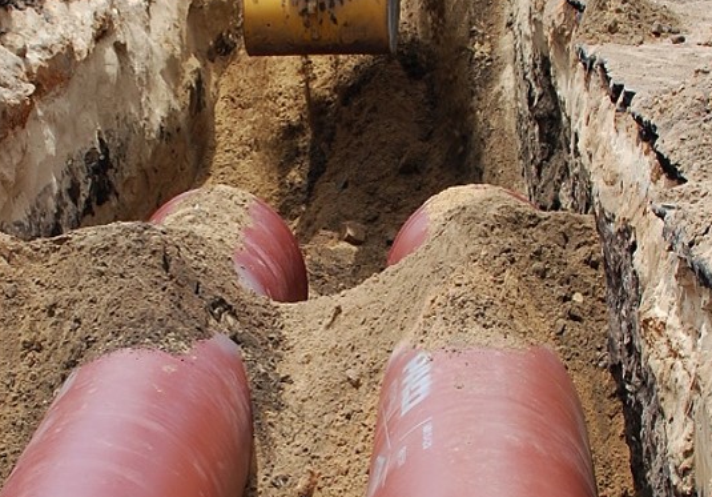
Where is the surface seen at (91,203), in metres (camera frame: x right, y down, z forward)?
(-1.58, -0.27, 8.31)

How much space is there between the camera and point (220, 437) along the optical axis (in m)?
5.21

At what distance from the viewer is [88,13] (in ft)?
28.4

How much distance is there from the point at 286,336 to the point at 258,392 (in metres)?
0.41

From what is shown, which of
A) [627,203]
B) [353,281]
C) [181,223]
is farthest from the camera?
[353,281]

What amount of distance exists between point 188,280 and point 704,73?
2.26m

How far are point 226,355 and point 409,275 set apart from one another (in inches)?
35.2

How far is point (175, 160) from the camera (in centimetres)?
939

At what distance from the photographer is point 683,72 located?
5.89 meters

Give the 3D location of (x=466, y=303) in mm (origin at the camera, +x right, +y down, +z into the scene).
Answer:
(417, 207, 5462)

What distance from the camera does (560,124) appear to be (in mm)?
7270

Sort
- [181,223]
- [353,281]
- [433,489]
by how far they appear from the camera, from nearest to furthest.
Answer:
[433,489] → [181,223] → [353,281]

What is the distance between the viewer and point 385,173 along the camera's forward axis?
956 centimetres

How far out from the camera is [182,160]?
9495 millimetres

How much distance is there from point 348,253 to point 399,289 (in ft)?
9.61

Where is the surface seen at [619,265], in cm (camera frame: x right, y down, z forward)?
(99, 6, 544)

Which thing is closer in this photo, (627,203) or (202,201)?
(627,203)

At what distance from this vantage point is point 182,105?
9575 mm

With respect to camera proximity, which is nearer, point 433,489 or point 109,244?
point 433,489

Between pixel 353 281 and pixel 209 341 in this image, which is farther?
pixel 353 281

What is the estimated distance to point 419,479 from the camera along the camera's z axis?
4477mm

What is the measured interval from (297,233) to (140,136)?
4.08ft

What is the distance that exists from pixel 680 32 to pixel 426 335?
7.12 feet
